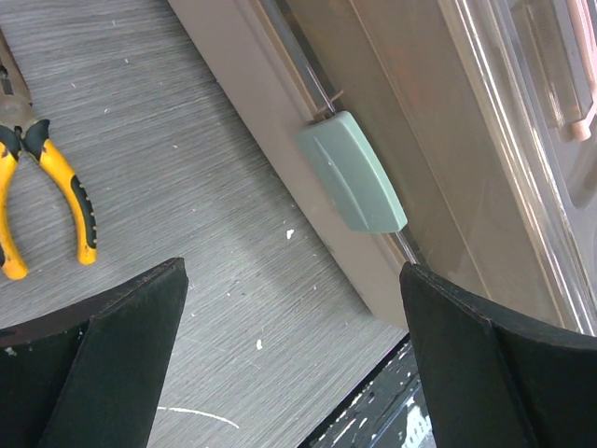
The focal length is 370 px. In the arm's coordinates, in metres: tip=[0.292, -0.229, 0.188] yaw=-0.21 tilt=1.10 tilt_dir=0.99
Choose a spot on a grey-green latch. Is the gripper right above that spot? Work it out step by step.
Grey-green latch: pixel (334, 145)
Spot straight below the gripper: (167, 262)
Error right in the image ≈ 0.063 m
Error up in the image ≈ 0.076 m
Image right, in the arm's axes = (cos(yaw), sin(yaw)) = (cos(-0.21), sin(-0.21)) = (0.978, -0.208)
Image up, in the arm's axes = (-sin(yaw), cos(yaw)) = (0.208, 0.978)
Move = error right × image right + error up × image up = 0.063 × (0.978, -0.208) + 0.076 × (0.208, 0.978) = (0.077, 0.061) m
Goal = tip + move = (0.292, -0.229) + (0.077, 0.061) = (0.369, -0.168) m
Length of the move = √(0.077² + 0.061²) = 0.098 m
Lined up (within 0.02 m)? 0.098 ≥ 0.02, so no
